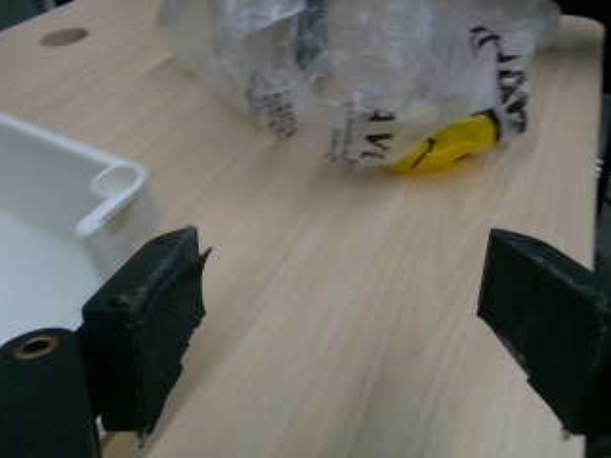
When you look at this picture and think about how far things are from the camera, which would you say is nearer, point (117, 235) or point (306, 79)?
point (117, 235)
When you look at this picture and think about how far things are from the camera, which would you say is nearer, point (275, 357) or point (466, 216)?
point (275, 357)
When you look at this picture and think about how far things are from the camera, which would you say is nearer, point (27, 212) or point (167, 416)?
point (167, 416)
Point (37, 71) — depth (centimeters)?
39.5
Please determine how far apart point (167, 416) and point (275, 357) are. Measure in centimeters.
5.1
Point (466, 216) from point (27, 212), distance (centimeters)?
25.5
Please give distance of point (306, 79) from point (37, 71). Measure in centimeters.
32.1
